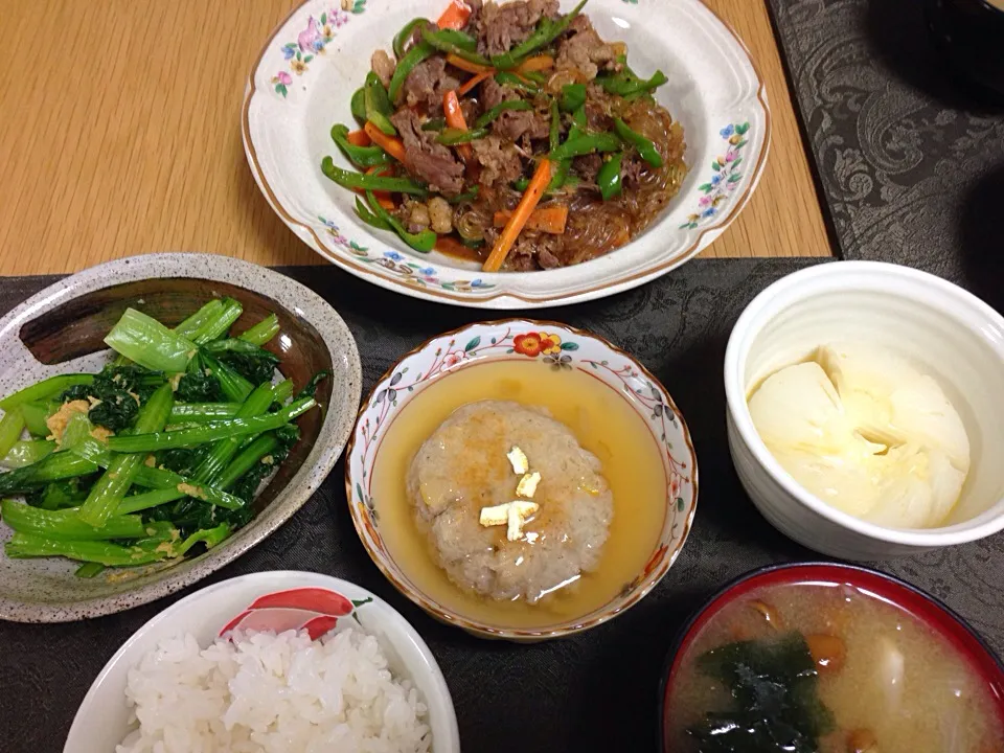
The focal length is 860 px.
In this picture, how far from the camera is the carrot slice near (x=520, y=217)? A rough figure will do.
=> 362 millimetres.
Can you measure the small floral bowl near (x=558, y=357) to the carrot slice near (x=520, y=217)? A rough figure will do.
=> 66 millimetres.
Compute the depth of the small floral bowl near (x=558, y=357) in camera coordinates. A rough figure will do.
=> 336 millimetres.
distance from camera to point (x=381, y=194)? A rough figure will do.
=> 389 millimetres.
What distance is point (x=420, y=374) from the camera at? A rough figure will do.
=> 328 millimetres.
